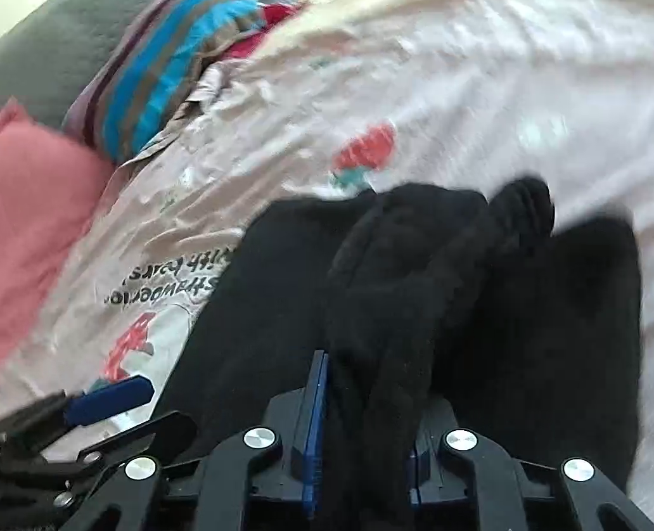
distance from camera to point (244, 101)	53.6 cm
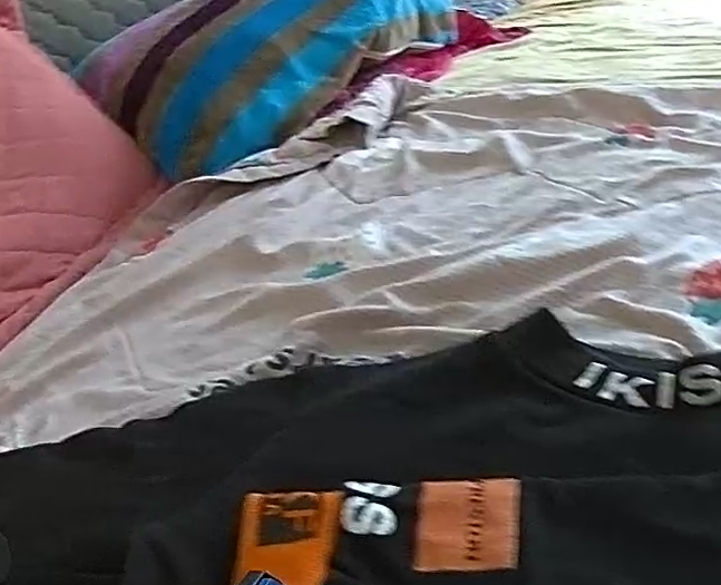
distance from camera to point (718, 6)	111.3 cm
